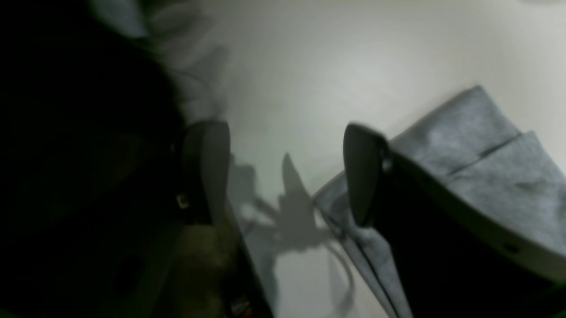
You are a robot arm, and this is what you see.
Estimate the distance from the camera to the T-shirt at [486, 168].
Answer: The T-shirt at [486, 168] sits about 215 millimeters away.
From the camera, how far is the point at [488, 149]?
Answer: Maybe 216 millimeters.
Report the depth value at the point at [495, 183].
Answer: 214 millimeters.
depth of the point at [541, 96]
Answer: Looks like 213 millimeters.
